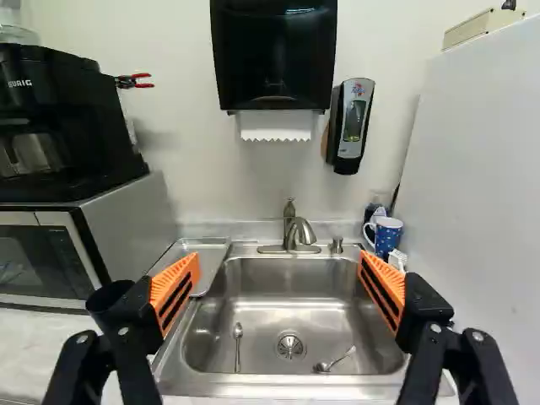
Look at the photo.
Question: Would the blue spotted mug @ <387, 237> be more than 360 millimetres from the camera in this shot?
Options: No | Yes
Answer: Yes

Question: Camera-to-soap dispenser @ <350, 126> range?
Options: 443 millimetres | 301 millimetres | 651 millimetres
Answer: 651 millimetres

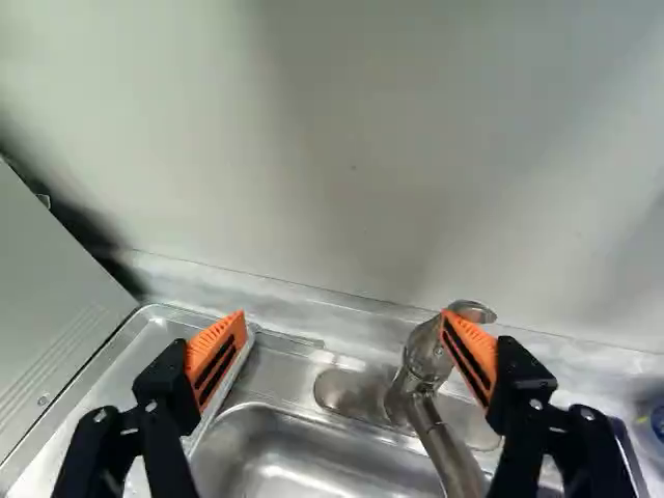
Question: Would the faucet @ <423, 357> be more than 100 millimetres from the camera in this shot?
Options: No | Yes
Answer: Yes

Question: Camera-to-surface at <333, 137> range?
Options: 112 millimetres | 157 millimetres | 220 millimetres | 80 millimetres
Answer: 220 millimetres

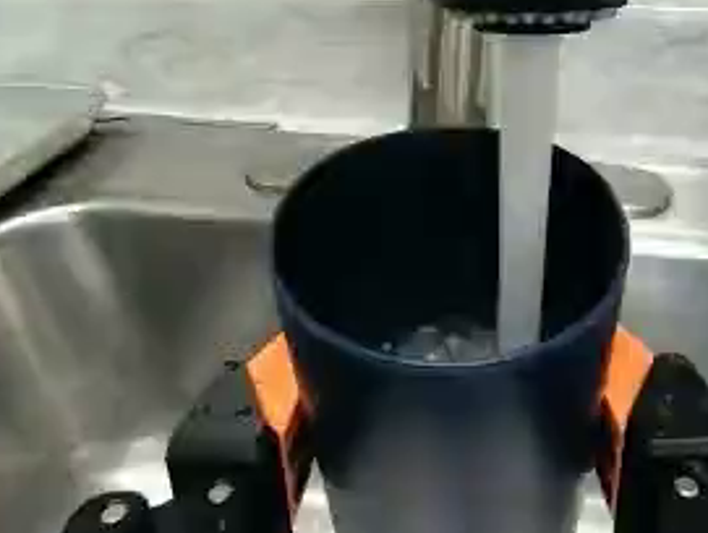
Question: Would the surface at <16, 458> be more than 800 millimetres from the camera in this shot?
Options: No | Yes
Answer: No

Question: Camera-to-surface at <3, 458> range?
Options: 271 millimetres | 183 millimetres | 596 millimetres | 402 millimetres
Answer: 402 millimetres

